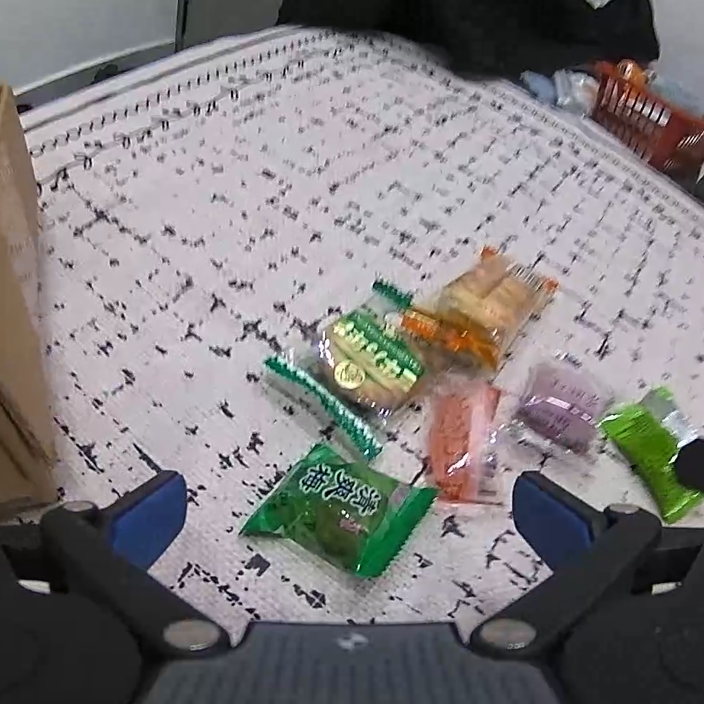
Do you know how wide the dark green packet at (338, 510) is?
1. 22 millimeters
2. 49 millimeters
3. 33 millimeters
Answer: 2
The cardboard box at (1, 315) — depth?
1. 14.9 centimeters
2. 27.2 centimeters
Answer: 1
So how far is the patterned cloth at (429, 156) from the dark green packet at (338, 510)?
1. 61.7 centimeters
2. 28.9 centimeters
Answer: 2
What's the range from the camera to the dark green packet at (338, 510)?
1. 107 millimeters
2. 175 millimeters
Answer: 2
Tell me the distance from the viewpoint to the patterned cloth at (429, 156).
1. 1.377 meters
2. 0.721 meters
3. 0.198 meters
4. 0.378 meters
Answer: 4
